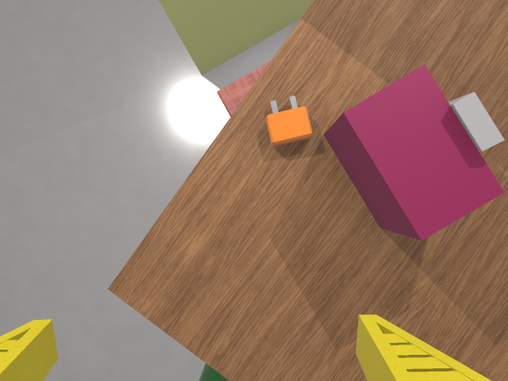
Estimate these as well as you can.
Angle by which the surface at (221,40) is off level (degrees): 90
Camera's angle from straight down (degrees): 3
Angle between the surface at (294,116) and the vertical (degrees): 90
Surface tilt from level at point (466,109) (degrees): 21
